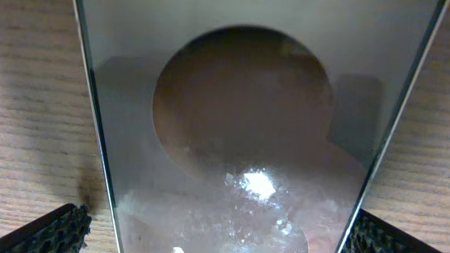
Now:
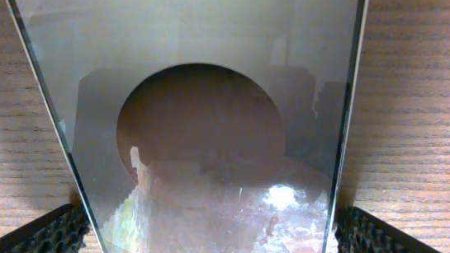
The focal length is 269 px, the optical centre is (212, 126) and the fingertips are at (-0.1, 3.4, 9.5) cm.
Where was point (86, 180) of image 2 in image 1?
[112, 148]
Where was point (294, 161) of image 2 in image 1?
[334, 145]
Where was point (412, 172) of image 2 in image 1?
[441, 176]
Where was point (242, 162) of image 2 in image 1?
[279, 141]
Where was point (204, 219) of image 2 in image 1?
[228, 197]
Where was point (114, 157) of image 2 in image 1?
[147, 123]
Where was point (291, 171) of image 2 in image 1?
[329, 155]
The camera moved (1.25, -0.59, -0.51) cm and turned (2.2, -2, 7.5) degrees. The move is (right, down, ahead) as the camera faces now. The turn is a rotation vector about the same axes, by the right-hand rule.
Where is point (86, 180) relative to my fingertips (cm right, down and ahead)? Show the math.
In image 1: (112, 148)
Lens distortion: small
With the camera's turn undone = (112, 148) rotated by (-2.2, 2, -7.5) degrees = (126, 170)
Disparity in x = 126 - 86 = 40 px
Pixels from centre = 126 - 212 = -86 px
Depth = (focal length × move right - pixels from centre × move ahead) / disparity = (269 × 1.25 - (-86) × (-0.51)) / 40 = (336.25 - 43.86) / 40 = 292.39 / 40 = 7.3 cm
Right of the camera = (x - centre x) × depth / focal length = (86 - 212) × 7.3 / 269 = -3.4 cm
Down from the camera = (y - centre y) × depth / focal length = (180 - 126) × 7.3 / 269 = 1.5 cm
From the fingertips = (right, down, depth) - fingertips = (-3.4, 1.5, 7.3) - (-0.1, 3.4, 9.5) = (-3.3, -1.9, -2.2) cm
Would the fingertips close on that exact spot? no
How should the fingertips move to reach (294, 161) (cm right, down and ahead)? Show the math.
In image 1: (334, 145)
Lens distortion: small
With the camera's turn undone = (334, 145) rotated by (-2.2, 2, -7.5) degrees = (348, 139)
Disparity in x = 348 - 294 = 54 px
Pixels from centre = 348 - 212 = 136 px
Depth = (focal length × move right - pixels from centre × move ahead) / disparity = (269 × 1.25 - 136 × (-0.51)) / 54 = (336.25 - (-69.36)) / 54 = 405.61 / 54 = 7.5 cm
Right of the camera = (x - centre x) × depth / focal length = (294 - 212) × 7.5 / 269 = 2.3 cm
Down from the camera = (y - centre y) × depth / focal length = (161 - 126) × 7.5 / 269 = 1.0 cm
From the fingertips = (right, down, depth) - fingertips = (2.3, 1.0, 7.5) - (-0.1, 3.4, 9.5) = (2.4, -2.4, -2.0) cm
Would the fingertips close on that exact spot? no
